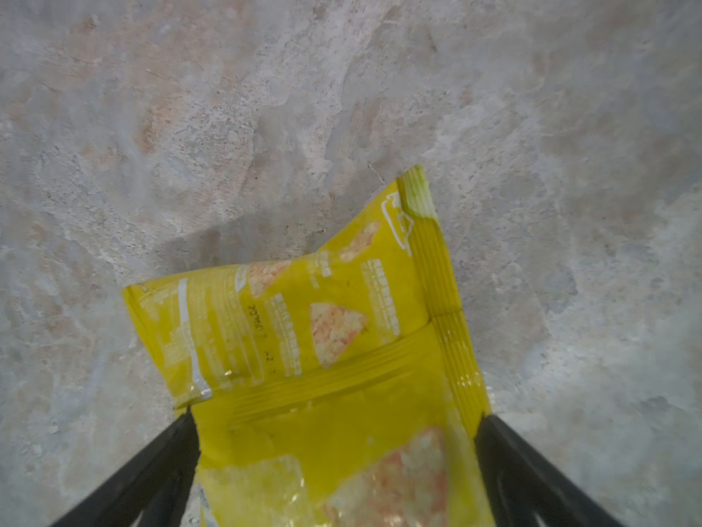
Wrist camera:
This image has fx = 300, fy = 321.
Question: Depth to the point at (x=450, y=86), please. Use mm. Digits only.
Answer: 138

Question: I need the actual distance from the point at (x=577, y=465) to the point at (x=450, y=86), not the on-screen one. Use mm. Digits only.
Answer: 176

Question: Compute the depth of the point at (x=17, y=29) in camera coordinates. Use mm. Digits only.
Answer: 149

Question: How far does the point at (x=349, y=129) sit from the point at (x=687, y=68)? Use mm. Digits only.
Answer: 145

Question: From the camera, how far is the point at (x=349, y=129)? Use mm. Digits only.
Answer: 142

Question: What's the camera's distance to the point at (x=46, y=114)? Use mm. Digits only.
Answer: 150

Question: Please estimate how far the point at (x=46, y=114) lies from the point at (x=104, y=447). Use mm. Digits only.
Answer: 171

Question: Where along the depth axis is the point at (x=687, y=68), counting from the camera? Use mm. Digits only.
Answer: 132

